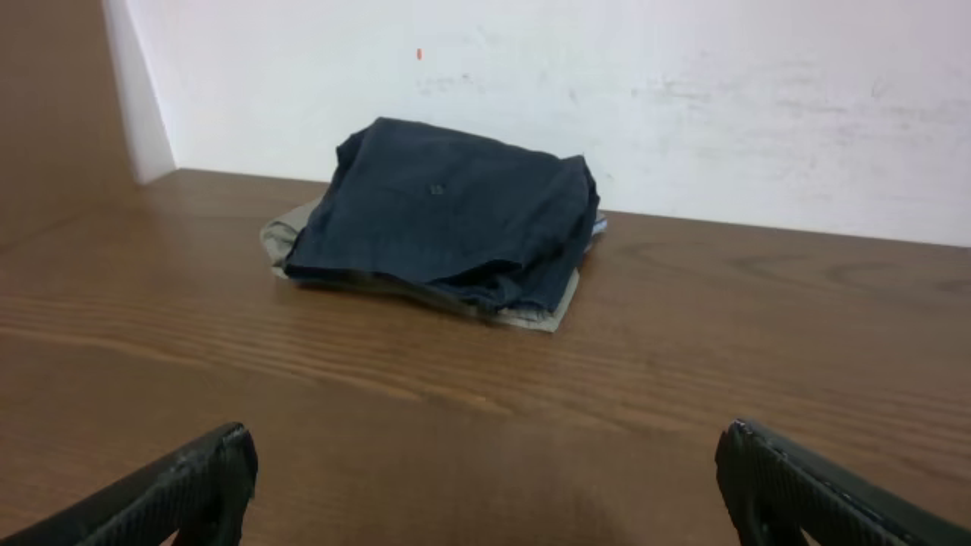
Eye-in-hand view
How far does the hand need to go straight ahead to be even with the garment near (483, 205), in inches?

13.5

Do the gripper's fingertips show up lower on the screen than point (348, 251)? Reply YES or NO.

YES

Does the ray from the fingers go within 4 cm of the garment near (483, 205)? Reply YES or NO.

NO

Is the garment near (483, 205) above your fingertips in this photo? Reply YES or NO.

YES

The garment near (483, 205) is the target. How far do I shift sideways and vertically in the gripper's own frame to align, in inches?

0.2 to the left, then 2.5 down

